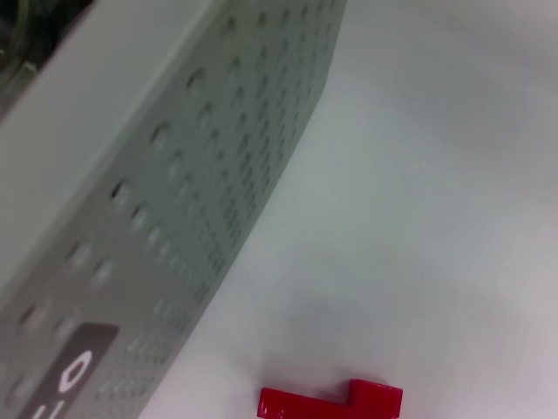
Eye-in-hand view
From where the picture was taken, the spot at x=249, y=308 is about 19.8 centimeters away.
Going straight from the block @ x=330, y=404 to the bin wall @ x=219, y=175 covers 9.9 centimeters.
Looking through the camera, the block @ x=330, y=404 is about 17.8 centimeters away.
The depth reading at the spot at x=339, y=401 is 19.0 centimeters.
